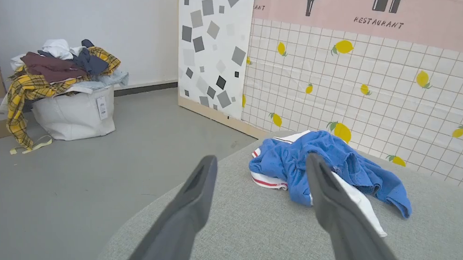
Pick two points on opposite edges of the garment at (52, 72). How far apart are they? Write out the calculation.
True size ~ 10.9 cm
Edge pixels: (50, 83), (55, 58)
Size in pixels = sqrt((55 - 50)**2 + (83 - 58)**2) = 25 px
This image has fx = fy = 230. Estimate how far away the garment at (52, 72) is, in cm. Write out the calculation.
Depth = focal length * true size / size in pixels = 230 * 10.9 / 25 = 100.3 cm
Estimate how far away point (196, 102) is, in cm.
150.7
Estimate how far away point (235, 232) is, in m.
0.29
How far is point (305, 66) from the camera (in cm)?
102.5
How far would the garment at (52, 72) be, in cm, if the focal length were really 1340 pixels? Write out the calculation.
Depth = focal length * true size / size in pixels = 1340 * 10.9 / 25 = 584.2 cm
